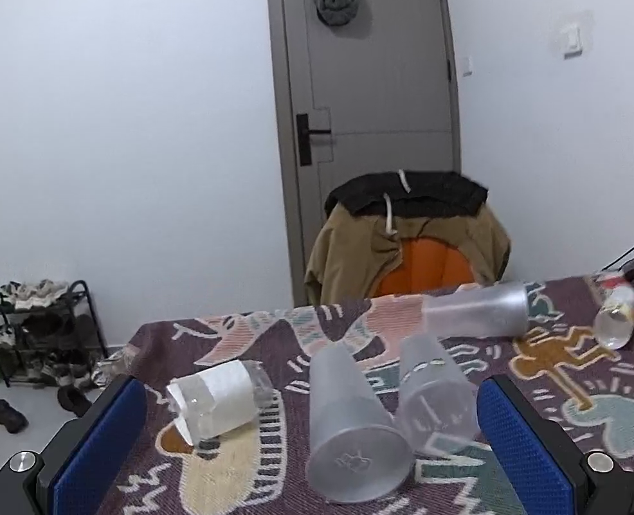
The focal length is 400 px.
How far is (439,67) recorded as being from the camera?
5.490 feet

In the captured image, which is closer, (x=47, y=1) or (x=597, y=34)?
(x=597, y=34)

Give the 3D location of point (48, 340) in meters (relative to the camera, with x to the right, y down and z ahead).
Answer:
(-1.258, 0.388, 1.521)

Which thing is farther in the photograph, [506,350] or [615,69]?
[615,69]

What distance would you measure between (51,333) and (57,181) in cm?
71.6

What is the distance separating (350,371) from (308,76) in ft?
4.979

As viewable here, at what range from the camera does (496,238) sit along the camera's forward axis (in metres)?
1.074

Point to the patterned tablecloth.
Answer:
[627,431]

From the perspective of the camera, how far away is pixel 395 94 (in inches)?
66.19

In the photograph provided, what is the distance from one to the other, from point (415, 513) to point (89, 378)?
179.0 cm

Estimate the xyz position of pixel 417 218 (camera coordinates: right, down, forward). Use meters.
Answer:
(0.299, -0.116, 1.149)

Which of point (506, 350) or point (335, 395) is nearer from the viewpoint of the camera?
point (335, 395)

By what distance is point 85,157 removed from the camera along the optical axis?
60.52 inches

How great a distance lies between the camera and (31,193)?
1.526 m

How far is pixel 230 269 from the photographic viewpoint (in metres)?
1.797

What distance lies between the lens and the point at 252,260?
5.918 ft

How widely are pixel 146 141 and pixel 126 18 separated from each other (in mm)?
607

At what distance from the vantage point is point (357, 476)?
27.6cm
